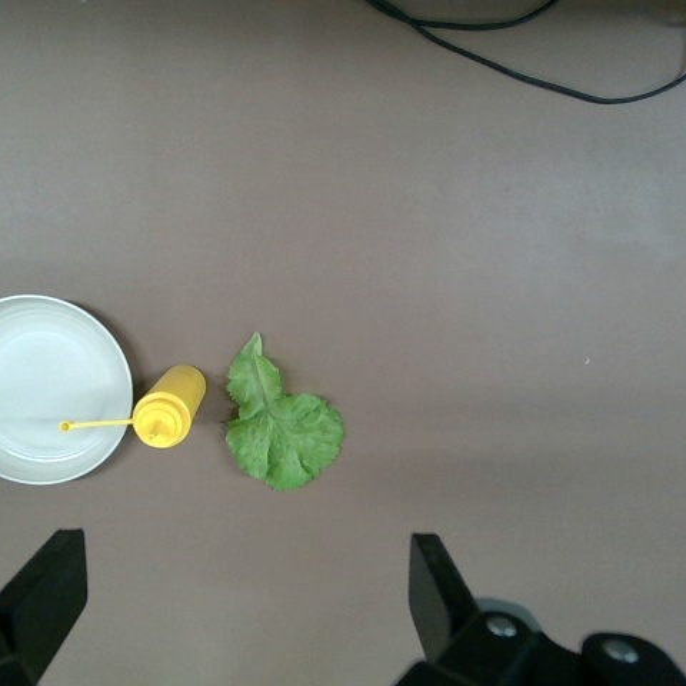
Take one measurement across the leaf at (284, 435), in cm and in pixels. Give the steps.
Actual size: about 14.0 cm
Edge pixels: (228, 380), (320, 470)
Size in the image = sqrt((320 - 228)^2 + (470 - 380)^2) = 129 px
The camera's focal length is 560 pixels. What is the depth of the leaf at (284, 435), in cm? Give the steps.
Depth = focal length * actual size / size in the image = 560 * 14.0 / 129 = 60.8 cm
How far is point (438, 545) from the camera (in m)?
0.136
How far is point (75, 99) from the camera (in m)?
0.550
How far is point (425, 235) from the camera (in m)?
0.581
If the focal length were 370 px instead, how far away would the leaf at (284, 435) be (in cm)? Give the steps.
Depth = focal length * actual size / size in the image = 370 * 14.0 / 129 = 40.2 cm
